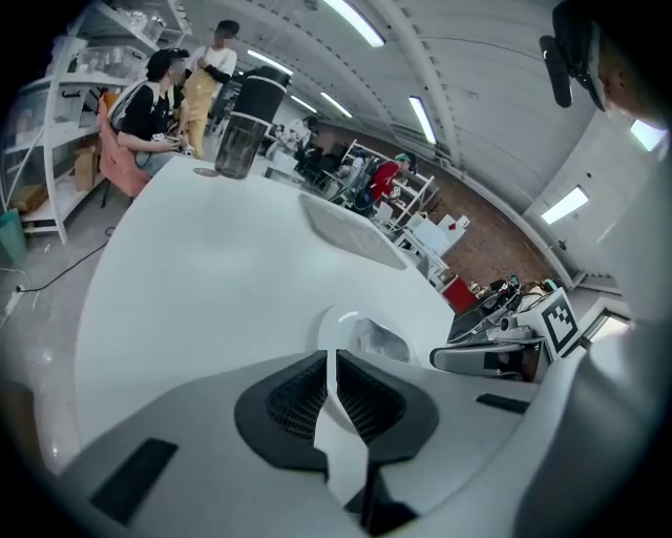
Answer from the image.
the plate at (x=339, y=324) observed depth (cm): 17
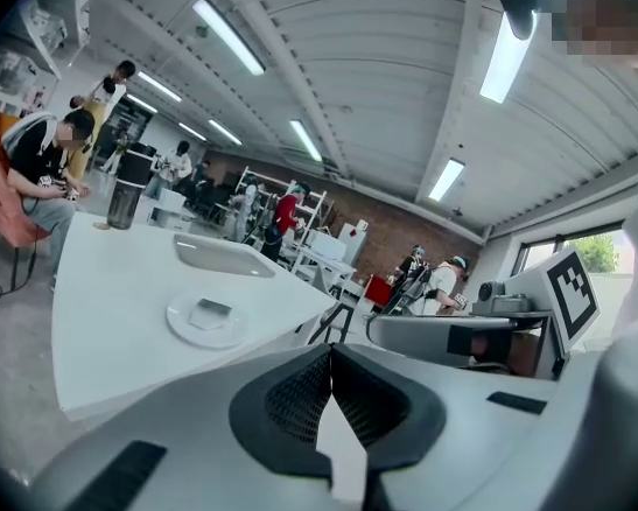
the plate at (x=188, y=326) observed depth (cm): 24
